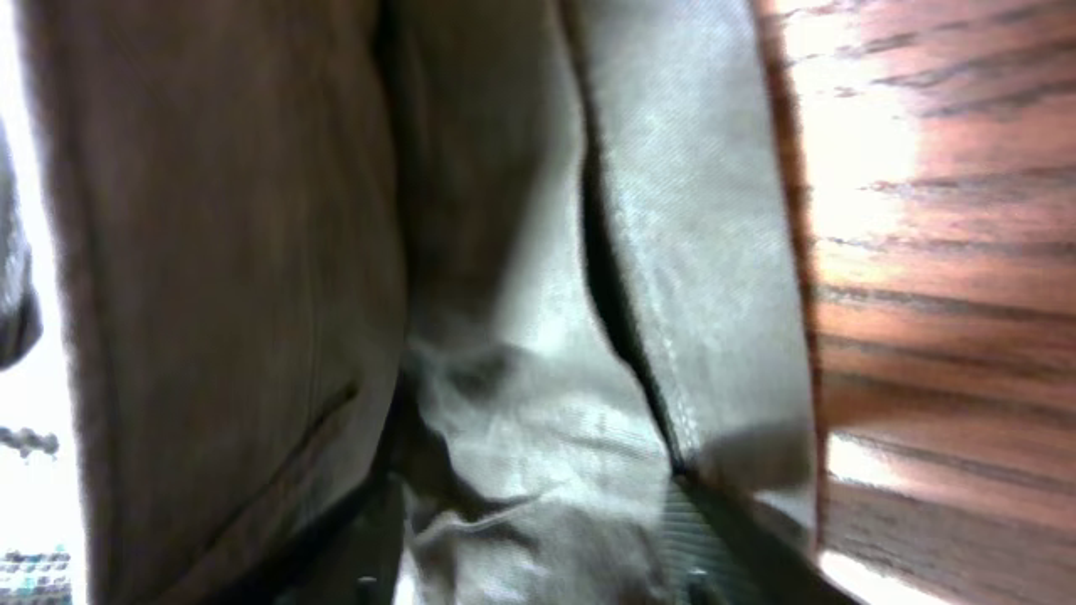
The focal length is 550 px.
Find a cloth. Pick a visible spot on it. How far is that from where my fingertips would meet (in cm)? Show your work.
Where the fingertips would meet: at (532, 500), depth ≈ 9.5 cm
Cloth: at (421, 202), depth ≈ 10.7 cm
Ahead = object depth - fingertip depth = 10.7 - 9.5 = 1.2 cm
Right of the fingertips ≈ -2.2 cm
Down from the fingertips ≈ -5.4 cm
Total distance = √(ahead² + right² + down²) = √(1.2² + (-2.2)² + (-5.4)²) = 6.0 cm
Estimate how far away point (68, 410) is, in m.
0.061
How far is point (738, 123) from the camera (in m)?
0.074
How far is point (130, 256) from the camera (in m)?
0.065
